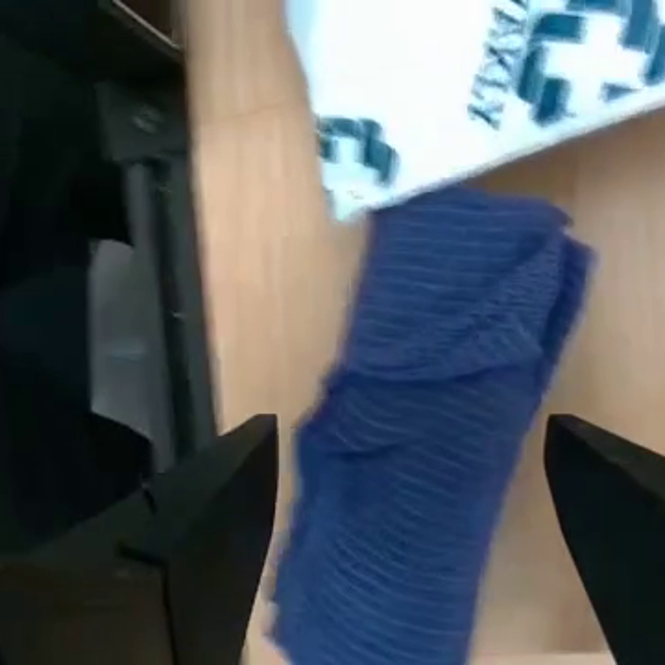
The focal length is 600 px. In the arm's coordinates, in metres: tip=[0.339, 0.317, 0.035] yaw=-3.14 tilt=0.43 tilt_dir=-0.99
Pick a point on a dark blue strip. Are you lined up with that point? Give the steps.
Dark blue strip: pixel (433, 425)
Where the gripper would land: (409, 437)
Error right in the picture ≈ 0.004 m
Error up in the picture ≈ 0.003 m
Picture right, in the arm's axes = (cos(yaw), sin(yaw)) = (cos(-3.14), sin(-3.14)) = (-1.000, -0.002)
Picture up, in the arm's axes = (-sin(yaw), cos(yaw)) = (0.002, -1.000)
Move = error right * picture right + error up * picture up = 0.004 * (-1.000, -0.002) + 0.003 * (0.002, -1.000) = (-0.004, -0.003) m
Target = tip + move = (0.339, 0.317) + (-0.004, -0.003) = (0.335, 0.314) m
Distance to move = sqrt((-0.004)^2 + (-0.003)^2) = 0.005 m
Lined up (within 0.02 m)? 0.005 < 0.02, so yes
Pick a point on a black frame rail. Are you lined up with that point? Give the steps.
Black frame rail: pixel (157, 259)
Where the gripper would land: (409, 437)
Error right in the picture ≈ -0.071 m
Error up in the picture ≈ 0.038 m
Picture right, in the arm's axes = (cos(yaw), sin(yaw)) = (cos(-3.14), sin(-3.14)) = (-1.000, -0.002)
Picture up, in the arm's axes = (-sin(yaw), cos(yaw)) = (0.002, -1.000)
Move = error right * picture right + error up * picture up = -0.071 * (-1.000, -0.002) + 0.038 * (0.002, -1.000) = (0.071, -0.038) m
Target = tip + move = (0.339, 0.317) + (0.071, -0.038) = (0.410, 0.279) m
Distance to move = sqrt(0.071^2 + (-0.038)^2) = 0.081 m
Lined up (within 0.02 m)? 0.081 >= 0.02, so no
